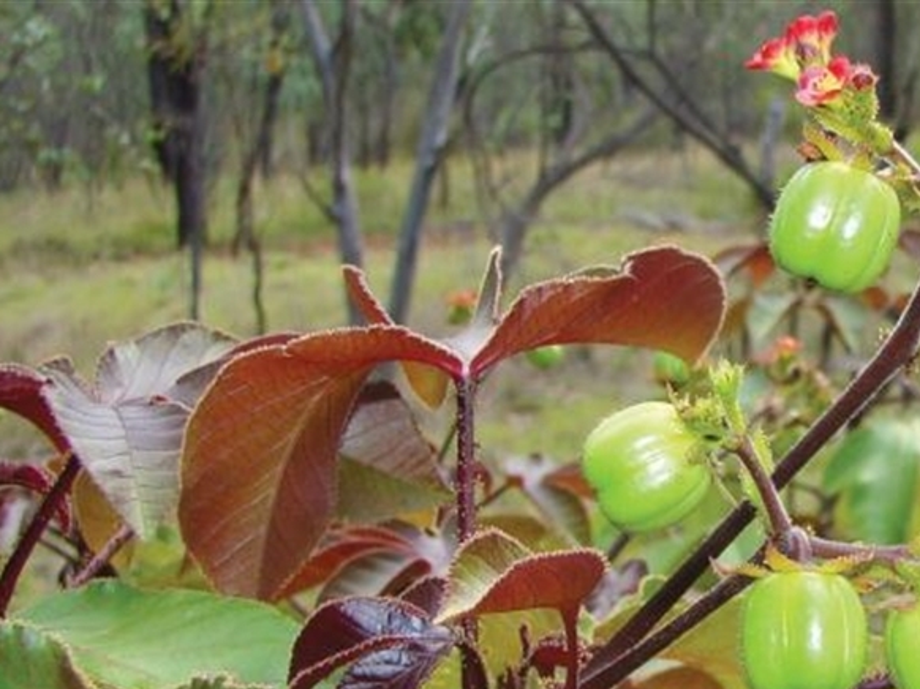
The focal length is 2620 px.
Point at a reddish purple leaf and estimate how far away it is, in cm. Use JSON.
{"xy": [279, 449], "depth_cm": 27.2}
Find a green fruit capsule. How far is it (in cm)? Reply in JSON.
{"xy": [835, 226], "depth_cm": 23.5}
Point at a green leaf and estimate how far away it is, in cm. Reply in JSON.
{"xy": [209, 650], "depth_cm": 25.8}
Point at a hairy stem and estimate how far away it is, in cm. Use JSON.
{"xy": [617, 655], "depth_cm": 25.2}
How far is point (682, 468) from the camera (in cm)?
24.0
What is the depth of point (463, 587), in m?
0.24
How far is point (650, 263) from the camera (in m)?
0.27
